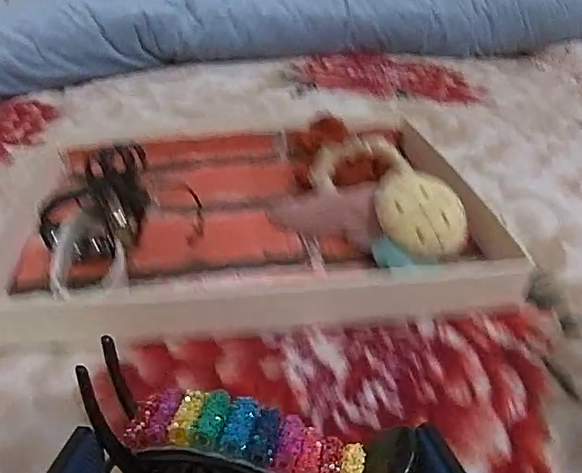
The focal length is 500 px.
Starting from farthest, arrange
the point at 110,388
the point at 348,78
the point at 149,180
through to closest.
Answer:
the point at 348,78, the point at 149,180, the point at 110,388

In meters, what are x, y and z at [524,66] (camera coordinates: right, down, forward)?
(0.444, -0.334, 0.844)

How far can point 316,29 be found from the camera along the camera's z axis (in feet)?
2.487

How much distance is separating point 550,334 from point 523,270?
1.79 inches

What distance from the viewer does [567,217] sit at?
0.380 metres

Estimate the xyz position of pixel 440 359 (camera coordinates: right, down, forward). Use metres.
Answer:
(0.081, 0.064, 0.256)

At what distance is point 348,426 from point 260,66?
626 millimetres

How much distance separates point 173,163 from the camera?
44.3cm

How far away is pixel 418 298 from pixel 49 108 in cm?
58.2

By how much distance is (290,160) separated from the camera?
0.448 meters

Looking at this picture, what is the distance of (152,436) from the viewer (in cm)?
10.3

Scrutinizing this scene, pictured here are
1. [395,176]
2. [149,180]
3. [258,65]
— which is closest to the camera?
[395,176]

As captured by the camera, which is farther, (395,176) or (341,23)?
(341,23)

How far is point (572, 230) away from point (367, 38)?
21.15 inches

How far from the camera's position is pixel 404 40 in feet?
2.617

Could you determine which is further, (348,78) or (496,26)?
(496,26)

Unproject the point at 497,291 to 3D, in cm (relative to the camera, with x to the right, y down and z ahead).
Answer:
(12.2, 2.9, 27.7)

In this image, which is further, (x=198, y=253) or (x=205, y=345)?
(x=198, y=253)

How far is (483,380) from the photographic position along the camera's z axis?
24.6 cm

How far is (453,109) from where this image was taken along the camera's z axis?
574 millimetres

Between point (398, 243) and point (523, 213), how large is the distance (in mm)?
150

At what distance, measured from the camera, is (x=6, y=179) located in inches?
17.16

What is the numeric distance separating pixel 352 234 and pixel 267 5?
1.825ft
